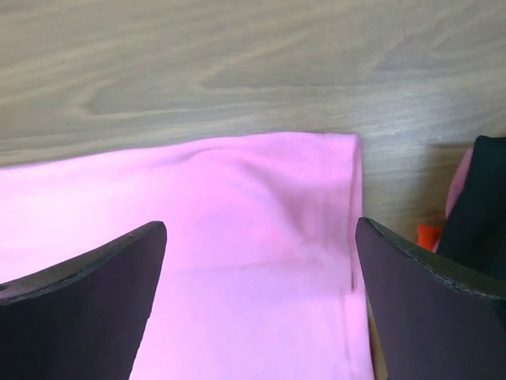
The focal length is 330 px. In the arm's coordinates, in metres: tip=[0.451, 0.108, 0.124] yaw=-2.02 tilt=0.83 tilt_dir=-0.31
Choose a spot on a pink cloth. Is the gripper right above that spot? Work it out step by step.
Pink cloth: pixel (257, 306)
Where the gripper would land: (288, 200)
Gap right in the picture: about -0.026 m
Gap up in the picture: about -0.086 m
Picture right, in the arm's axes = (cos(yaw), sin(yaw)) = (cos(-2.02), sin(-2.02)) = (-0.434, -0.901)
Picture up, in the arm's axes = (-sin(yaw), cos(yaw)) = (0.901, -0.434)
Move = gap right * picture right + gap up * picture up = -0.026 * (-0.434, -0.901) + (-0.086) * (0.901, -0.434) = (-0.066, 0.061) m
Target = tip + move = (0.451, 0.108) + (-0.066, 0.061) = (0.385, 0.169) m
Distance to move = sqrt((-0.066)^2 + 0.061^2) = 0.090 m
Lined up (within 0.02 m)? 0.090 >= 0.02, so no
